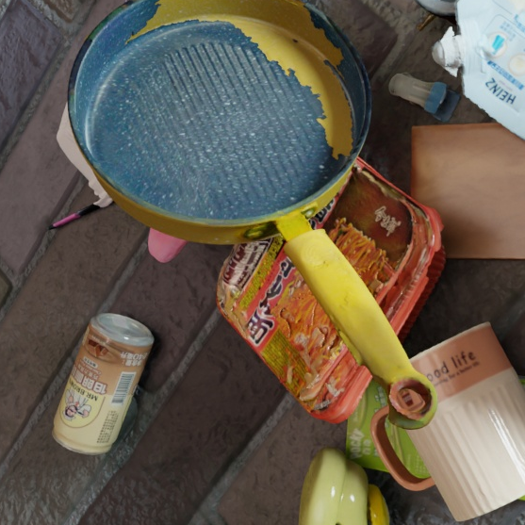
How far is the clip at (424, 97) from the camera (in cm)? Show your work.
Opposite edges: (393, 75), (454, 109)
Real size: about 5.3 cm
Size in pixels = sqrt((454 - 393)^2 + (109 - 75)^2) = 70 px
Focal length: about 860 px
Depth = focal length * real size / size in pixels = 860 * 5.3 / 70 = 65.1 cm
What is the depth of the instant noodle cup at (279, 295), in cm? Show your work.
Opposite edges: (408, 194), (277, 379)
Real size: about 16.5 cm
Size in pixels = sqrt((408 - 277)^2 + (379 - 194)^2) = 227 px
Depth = focal length * real size / size in pixels = 860 * 16.5 / 227 = 62.5 cm
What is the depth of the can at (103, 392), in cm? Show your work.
Opposite edges: (126, 317), (76, 453)
Real size: about 12.9 cm
Size in pixels = sqrt((126 - 76)^2 + (453 - 317)^2) = 145 px
Depth = focal length * real size / size in pixels = 860 * 12.9 / 145 = 76.5 cm
